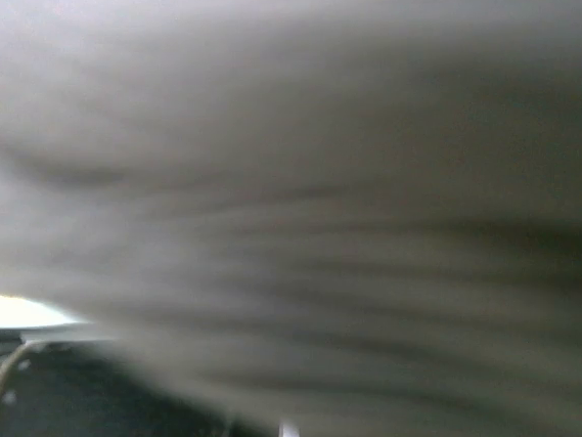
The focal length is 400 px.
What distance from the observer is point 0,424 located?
3.0 cm

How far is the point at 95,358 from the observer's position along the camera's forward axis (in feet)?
0.11

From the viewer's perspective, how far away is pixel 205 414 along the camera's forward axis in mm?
31

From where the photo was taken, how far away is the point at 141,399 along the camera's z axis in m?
0.03

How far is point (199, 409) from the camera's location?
0.101 feet

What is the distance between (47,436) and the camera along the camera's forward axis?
0.100ft

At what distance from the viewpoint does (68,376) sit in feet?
0.11

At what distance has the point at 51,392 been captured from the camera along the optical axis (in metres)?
0.03
